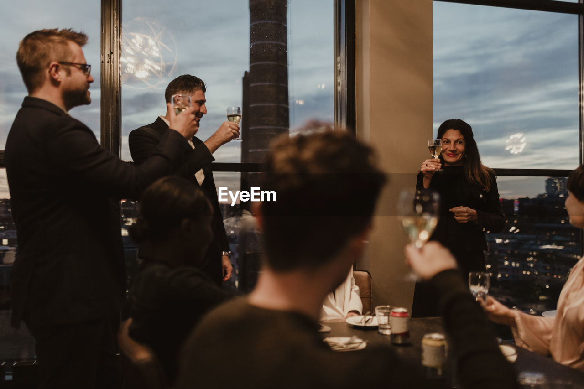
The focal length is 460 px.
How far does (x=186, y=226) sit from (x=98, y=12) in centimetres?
208

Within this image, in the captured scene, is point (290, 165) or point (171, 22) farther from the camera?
point (171, 22)

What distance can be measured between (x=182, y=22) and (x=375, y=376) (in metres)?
2.91

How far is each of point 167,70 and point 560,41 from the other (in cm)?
302

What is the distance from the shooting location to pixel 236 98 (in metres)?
3.03

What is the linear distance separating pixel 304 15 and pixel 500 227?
1.90 m

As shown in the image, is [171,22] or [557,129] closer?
[171,22]

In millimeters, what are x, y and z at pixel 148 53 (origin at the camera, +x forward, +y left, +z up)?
(2920, 910, 900)

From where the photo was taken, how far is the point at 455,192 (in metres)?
2.73

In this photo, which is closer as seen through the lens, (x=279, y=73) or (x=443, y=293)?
(x=443, y=293)

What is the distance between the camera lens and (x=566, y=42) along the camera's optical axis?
364 centimetres

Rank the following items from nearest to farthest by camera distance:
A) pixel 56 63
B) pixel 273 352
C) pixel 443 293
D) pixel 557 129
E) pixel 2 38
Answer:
pixel 273 352, pixel 443 293, pixel 56 63, pixel 2 38, pixel 557 129

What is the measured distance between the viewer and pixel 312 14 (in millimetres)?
3209

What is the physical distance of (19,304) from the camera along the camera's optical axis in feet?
4.49

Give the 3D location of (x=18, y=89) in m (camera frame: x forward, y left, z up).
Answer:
(2.78, 1.66, 0.64)

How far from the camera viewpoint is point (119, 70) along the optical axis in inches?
112

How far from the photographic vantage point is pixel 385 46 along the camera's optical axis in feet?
9.97

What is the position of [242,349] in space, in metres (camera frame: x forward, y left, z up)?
(0.55, 0.06, -0.18)

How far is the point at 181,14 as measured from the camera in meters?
2.98

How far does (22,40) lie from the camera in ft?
4.89

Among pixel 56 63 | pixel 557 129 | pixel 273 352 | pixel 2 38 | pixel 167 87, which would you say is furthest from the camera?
pixel 557 129

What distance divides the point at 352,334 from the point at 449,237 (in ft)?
4.33

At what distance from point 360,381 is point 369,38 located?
9.29 ft
